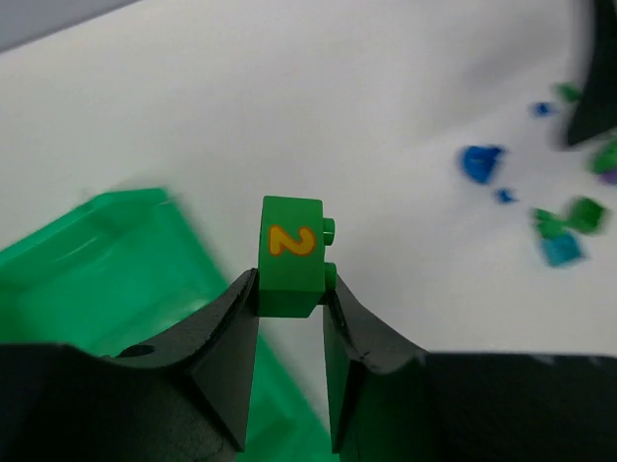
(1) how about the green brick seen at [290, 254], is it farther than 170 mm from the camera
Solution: No
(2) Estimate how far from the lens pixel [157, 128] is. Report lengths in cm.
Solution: Depth: 38.4 cm.
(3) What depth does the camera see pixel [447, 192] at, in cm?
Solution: About 42.5 cm from the camera.
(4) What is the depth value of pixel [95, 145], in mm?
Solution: It's roughly 370 mm from the lens.
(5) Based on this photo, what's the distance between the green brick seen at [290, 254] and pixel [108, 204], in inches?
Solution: They're about 8.8 in apart.
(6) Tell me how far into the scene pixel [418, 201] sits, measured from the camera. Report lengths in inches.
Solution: I'd estimate 16.4 in.
